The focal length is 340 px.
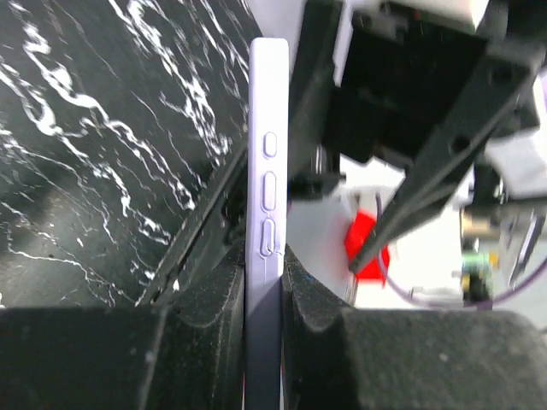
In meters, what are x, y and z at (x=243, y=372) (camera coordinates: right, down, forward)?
(-0.007, 0.049, 0.099)

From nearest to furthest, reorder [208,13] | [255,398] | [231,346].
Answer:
[231,346] < [255,398] < [208,13]

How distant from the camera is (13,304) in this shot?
259mm

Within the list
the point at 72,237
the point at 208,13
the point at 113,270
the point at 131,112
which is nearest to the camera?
the point at 72,237

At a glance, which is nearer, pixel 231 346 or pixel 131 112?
pixel 231 346

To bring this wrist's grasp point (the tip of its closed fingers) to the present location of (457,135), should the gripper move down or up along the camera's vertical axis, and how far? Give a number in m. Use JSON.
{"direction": "up", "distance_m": 0.052}

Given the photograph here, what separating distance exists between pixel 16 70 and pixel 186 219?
0.734 ft

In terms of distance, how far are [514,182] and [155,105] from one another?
1.459ft

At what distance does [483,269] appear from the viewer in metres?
2.355

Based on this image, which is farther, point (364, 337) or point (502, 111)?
point (502, 111)

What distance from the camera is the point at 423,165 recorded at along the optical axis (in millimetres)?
165

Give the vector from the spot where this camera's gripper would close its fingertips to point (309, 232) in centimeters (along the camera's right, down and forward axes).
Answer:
(9.3, 3.6, 57.2)

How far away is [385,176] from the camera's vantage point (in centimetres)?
46.3

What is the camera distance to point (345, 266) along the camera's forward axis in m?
0.882

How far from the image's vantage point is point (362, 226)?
35.30 inches

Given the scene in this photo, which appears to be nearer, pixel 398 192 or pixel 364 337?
pixel 364 337

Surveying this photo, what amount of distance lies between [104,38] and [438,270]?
250.8cm

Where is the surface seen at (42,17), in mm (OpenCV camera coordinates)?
(-201, -170, 295)

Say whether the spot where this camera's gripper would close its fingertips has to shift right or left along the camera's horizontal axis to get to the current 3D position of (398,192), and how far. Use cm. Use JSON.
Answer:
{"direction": "right", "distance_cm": 6.9}

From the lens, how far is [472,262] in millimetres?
2374

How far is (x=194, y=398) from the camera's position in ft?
0.164

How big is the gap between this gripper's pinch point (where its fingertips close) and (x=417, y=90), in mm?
123

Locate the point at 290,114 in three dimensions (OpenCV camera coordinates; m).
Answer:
(0.013, -0.053, 0.192)

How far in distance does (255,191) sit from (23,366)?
75 millimetres

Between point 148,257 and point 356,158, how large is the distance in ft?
0.830

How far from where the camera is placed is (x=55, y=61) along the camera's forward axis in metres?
0.302

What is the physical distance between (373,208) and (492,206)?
707 millimetres
